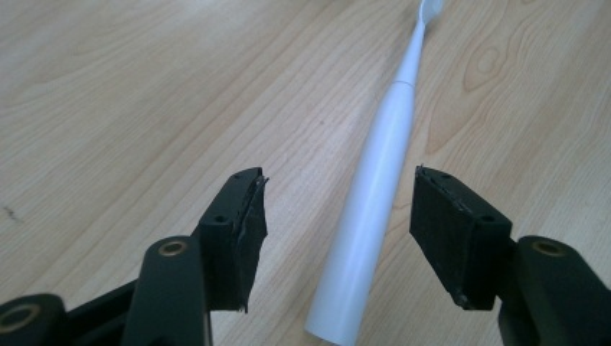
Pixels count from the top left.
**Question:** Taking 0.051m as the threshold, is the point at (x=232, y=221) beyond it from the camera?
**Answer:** Yep

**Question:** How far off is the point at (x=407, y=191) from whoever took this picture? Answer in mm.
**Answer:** 185mm

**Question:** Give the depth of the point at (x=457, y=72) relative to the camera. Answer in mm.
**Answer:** 213mm

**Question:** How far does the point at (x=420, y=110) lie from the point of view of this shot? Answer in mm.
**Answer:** 203mm

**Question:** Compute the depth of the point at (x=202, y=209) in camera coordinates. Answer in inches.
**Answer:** 7.2in

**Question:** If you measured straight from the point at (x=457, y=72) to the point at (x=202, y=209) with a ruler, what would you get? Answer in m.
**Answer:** 0.190m

